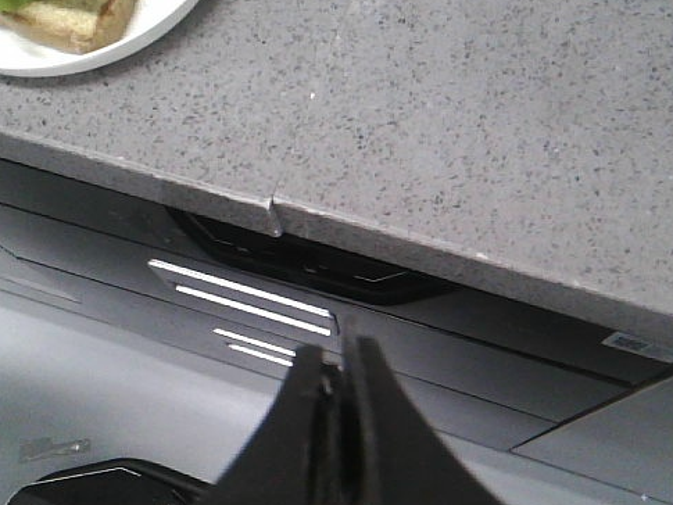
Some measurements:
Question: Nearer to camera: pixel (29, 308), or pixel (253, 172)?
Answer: pixel (253, 172)

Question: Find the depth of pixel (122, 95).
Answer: approx. 330 mm

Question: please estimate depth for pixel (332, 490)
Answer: approx. 90 mm

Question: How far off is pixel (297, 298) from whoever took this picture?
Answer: approx. 538 mm

